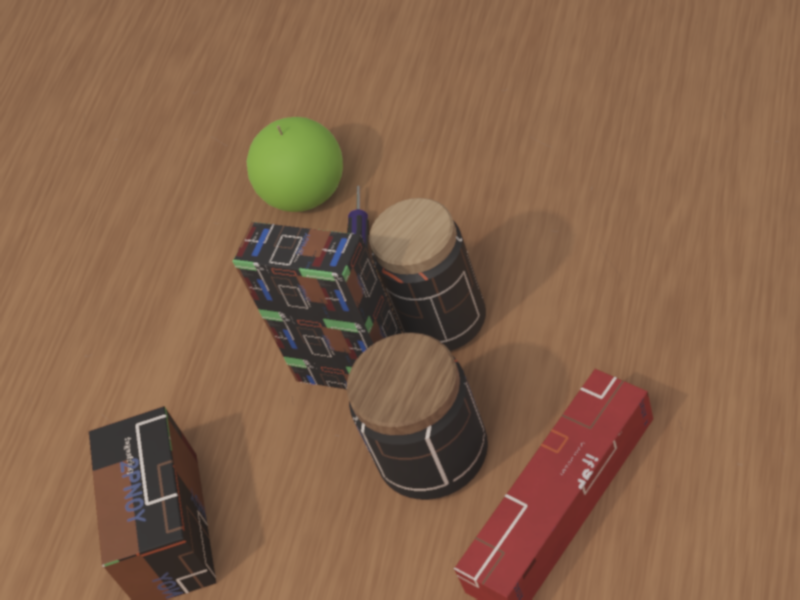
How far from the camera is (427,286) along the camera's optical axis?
45.25 inches

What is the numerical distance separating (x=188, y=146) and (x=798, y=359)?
0.615 meters

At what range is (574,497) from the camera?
1070 mm

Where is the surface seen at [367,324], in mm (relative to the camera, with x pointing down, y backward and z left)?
(18, -1134, 24)

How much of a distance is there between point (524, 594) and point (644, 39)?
563 millimetres

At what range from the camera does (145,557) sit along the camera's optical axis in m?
1.097

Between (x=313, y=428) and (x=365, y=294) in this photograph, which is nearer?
(x=365, y=294)

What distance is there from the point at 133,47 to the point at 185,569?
2.095ft

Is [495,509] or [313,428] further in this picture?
[313,428]

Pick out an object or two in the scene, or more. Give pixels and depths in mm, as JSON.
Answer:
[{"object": "box", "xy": [150, 507], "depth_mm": 1112}]

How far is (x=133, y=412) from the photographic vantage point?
4.148 feet

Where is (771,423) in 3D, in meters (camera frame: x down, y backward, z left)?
(0.090, -1.112, -0.271)

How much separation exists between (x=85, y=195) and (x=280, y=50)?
239mm

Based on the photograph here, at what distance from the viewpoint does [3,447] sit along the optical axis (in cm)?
127.6

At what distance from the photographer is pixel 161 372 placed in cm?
128.3

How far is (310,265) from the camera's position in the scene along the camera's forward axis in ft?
3.597

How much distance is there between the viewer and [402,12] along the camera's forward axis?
1484 mm
